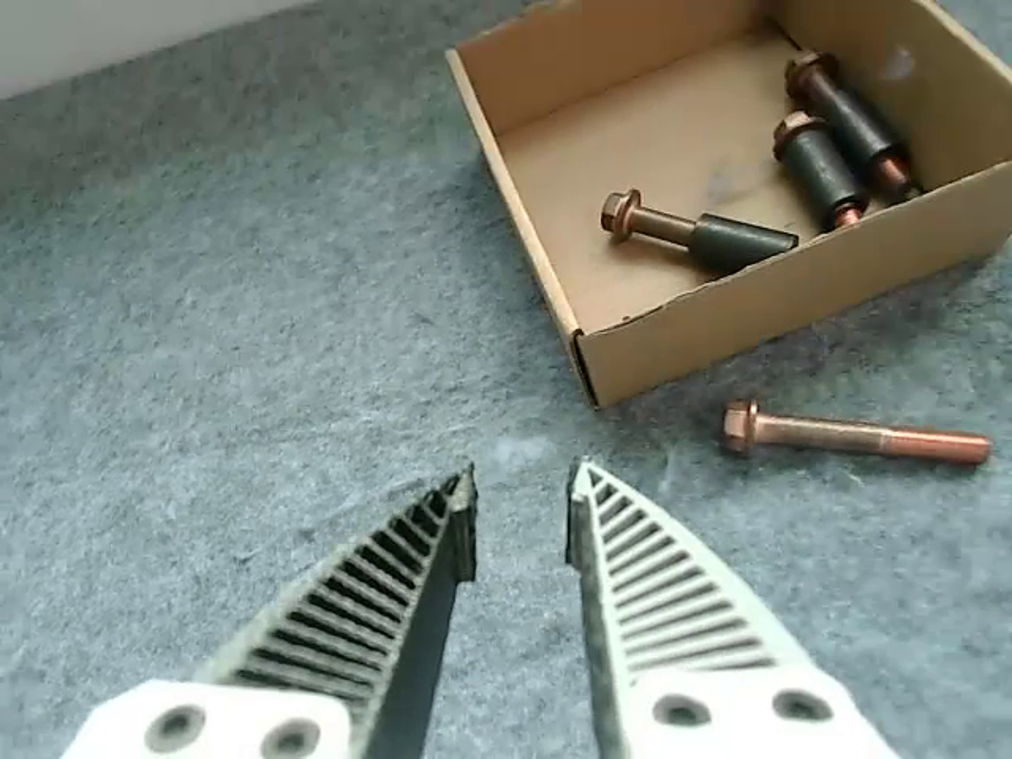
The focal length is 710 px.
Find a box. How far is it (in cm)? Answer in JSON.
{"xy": [791, 302], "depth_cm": 22.9}
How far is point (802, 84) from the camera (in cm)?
28.4
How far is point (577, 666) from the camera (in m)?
0.214
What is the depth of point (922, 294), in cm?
24.1
